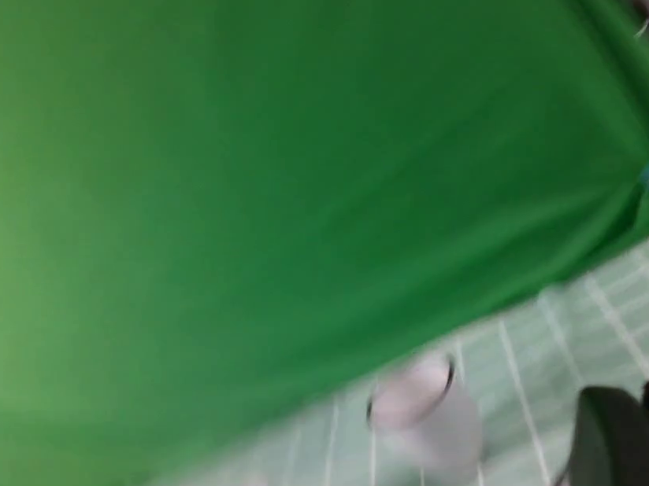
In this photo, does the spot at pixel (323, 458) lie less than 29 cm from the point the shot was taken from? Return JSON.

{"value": false}

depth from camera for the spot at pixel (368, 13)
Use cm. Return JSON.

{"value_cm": 63.6}

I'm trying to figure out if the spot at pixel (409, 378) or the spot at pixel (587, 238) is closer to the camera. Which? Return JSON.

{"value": "spot at pixel (409, 378)"}

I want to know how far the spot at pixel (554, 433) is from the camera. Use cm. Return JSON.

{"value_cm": 50.5}

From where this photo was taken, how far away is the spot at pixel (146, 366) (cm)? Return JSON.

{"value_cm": 80.3}

